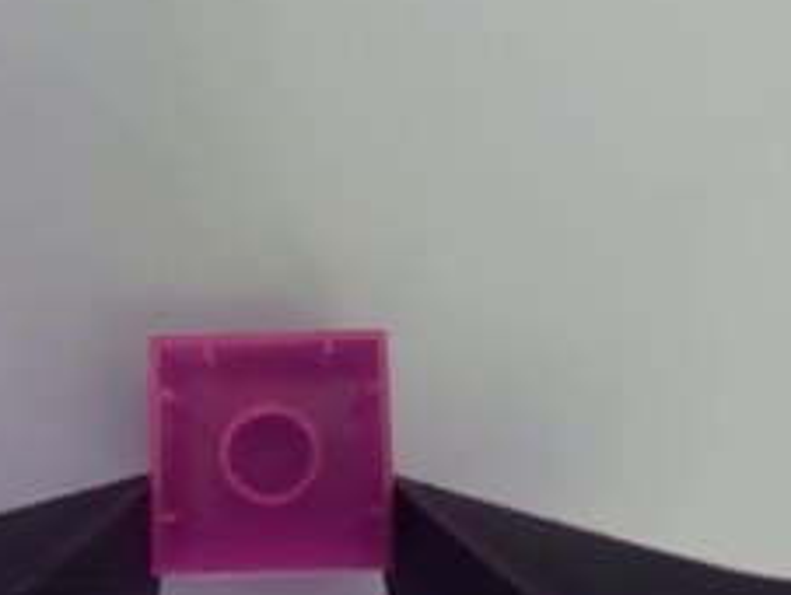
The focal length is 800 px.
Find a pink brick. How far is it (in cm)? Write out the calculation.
Location: (271, 435)
Endpoints: (152, 456), (387, 449)
Size in pixels = sqrt((387 - 152)^2 + (456 - 449)^2) = 235 px
Real size ≈ 3.0 cm
Distance = focal length * real size / size in pixels = 800 * 3.0 / 235 = 10.2 cm
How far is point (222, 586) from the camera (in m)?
0.118
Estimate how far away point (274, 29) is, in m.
0.146
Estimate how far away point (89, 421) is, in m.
0.126
